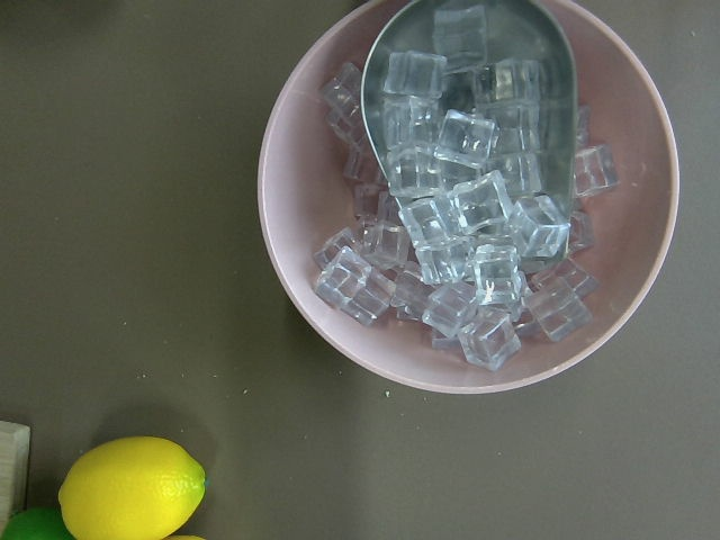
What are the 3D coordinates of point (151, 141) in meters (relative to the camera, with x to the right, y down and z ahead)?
(-0.147, -0.089, 0.363)

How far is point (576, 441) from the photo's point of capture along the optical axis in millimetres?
350

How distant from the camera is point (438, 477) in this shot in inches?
14.13

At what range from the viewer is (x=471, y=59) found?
258 mm

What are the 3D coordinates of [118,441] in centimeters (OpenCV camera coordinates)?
(-16.0, 11.4, 34.2)

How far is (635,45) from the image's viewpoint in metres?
0.336

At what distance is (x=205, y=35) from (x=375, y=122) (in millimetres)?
172

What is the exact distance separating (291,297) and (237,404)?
14.5 centimetres

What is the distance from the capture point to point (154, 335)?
370mm

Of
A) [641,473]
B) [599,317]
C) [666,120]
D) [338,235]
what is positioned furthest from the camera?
[641,473]

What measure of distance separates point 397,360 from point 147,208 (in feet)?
0.694

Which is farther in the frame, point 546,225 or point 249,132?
point 249,132

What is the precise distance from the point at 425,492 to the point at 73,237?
306 millimetres

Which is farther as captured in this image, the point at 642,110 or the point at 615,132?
the point at 615,132

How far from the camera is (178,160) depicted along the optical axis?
36.2cm

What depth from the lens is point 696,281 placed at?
1.114 ft

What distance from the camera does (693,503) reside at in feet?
1.135

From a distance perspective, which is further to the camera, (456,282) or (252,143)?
(252,143)

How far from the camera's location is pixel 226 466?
0.370 meters

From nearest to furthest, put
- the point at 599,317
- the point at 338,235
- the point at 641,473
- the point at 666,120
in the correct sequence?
1. the point at 666,120
2. the point at 599,317
3. the point at 338,235
4. the point at 641,473

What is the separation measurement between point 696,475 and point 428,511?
0.593ft

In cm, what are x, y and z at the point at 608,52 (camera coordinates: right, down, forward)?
(11.9, -10.4, 25.1)
